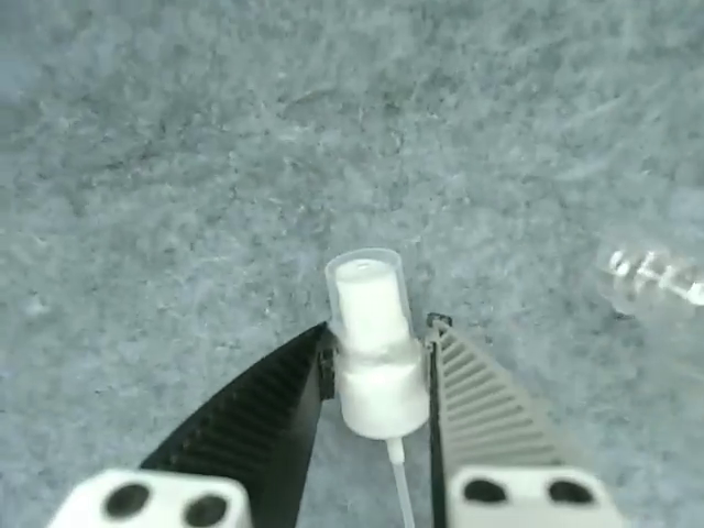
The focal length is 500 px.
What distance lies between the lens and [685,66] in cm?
10.5

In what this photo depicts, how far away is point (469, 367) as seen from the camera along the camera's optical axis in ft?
0.357

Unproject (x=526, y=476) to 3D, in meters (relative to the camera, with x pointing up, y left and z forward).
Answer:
(-0.033, -0.027, 0.077)

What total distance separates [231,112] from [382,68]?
3.7cm

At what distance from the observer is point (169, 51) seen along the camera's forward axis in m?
0.115

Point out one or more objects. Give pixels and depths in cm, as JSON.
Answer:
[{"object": "stray bottle", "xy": [655, 277], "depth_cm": 12.3}]

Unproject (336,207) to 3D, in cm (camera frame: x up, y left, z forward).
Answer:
(1.4, 0.4, 12.5)

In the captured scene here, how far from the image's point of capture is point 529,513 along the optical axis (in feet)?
0.231

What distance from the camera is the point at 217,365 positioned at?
14.9cm

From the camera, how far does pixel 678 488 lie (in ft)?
0.486

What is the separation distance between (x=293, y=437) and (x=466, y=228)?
6.4 centimetres

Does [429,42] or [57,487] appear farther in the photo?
[57,487]

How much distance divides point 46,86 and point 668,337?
16.9 cm

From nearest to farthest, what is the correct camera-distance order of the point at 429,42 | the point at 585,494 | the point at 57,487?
1. the point at 585,494
2. the point at 429,42
3. the point at 57,487

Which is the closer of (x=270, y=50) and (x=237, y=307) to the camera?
(x=270, y=50)

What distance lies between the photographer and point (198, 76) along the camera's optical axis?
11.7 cm

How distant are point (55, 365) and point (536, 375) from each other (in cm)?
14.4

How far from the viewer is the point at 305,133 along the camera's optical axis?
0.391 feet
